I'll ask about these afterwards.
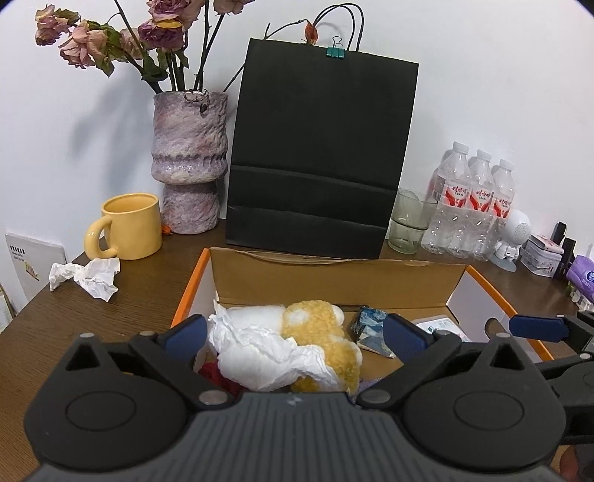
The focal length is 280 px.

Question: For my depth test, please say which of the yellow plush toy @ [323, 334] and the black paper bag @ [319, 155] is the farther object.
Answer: That would be the black paper bag.

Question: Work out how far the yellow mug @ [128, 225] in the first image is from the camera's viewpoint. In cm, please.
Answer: Its depth is about 34.5 cm.

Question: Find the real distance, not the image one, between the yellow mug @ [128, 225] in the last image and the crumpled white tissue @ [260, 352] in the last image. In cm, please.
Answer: It comes to 30.3 cm.

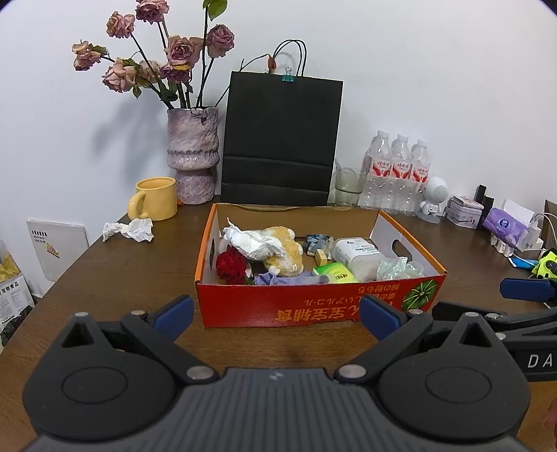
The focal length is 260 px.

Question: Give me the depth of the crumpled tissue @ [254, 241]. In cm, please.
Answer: I'd say 33.8 cm.

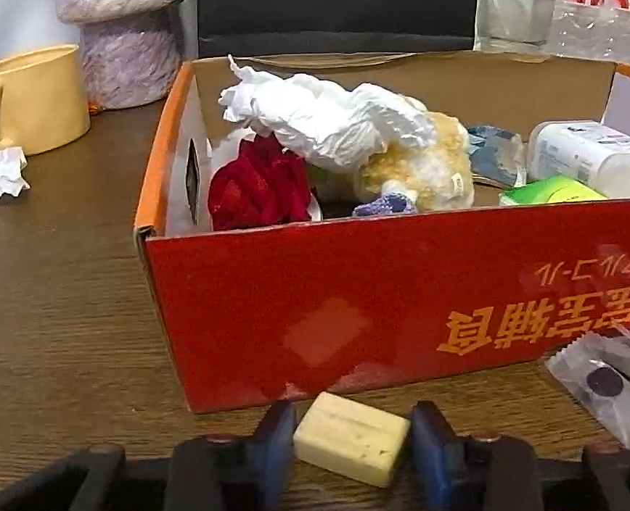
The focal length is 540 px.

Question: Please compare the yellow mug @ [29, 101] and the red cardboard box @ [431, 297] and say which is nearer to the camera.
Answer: The red cardboard box, it seems.

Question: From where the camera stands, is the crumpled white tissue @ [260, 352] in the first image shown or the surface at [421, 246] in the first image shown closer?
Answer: The crumpled white tissue @ [260, 352] in the first image shown, it seems.

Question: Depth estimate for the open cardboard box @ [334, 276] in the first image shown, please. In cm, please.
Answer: Maybe 31.2 cm.

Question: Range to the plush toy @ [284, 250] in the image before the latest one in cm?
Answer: Looks like 34.5 cm.

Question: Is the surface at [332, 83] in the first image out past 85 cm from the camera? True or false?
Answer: False

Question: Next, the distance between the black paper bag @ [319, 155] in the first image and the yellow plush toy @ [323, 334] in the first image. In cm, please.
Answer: Looks like 27.5 cm.

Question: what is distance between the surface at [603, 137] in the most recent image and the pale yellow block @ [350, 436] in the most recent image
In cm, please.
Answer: Best guess: 24.7 cm.

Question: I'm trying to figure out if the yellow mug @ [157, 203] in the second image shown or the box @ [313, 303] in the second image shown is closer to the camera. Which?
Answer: The box sits closer.

